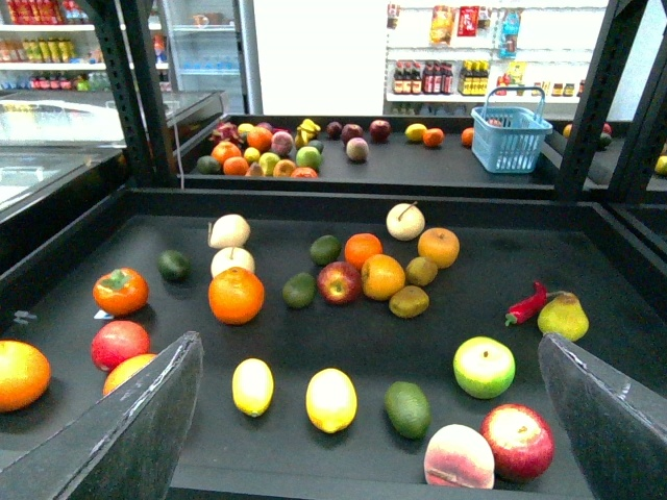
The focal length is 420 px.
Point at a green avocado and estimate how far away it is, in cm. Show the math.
Location: (406, 409)
Edges: (407, 381), (407, 438)
Span in the image = 438 − 381 = 57 px
Physical span ≈ 7.0 cm
Depth = focal length × physical span / span in the image = 420 × 7.0 / 57 = 51.6 cm
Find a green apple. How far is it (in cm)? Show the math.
Location: (485, 367)
Edges: (452, 368), (515, 368)
Span in the image = 515 − 452 = 63 px
Physical span ≈ 8.4 cm
Depth = focal length × physical span / span in the image = 420 × 8.4 / 63 = 56.0 cm
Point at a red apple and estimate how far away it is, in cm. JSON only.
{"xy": [521, 441], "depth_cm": 46.6}
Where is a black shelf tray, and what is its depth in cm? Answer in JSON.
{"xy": [500, 271], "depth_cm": 87.9}
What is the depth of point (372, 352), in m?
0.67
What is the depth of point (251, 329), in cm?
71.7
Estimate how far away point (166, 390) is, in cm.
8.1
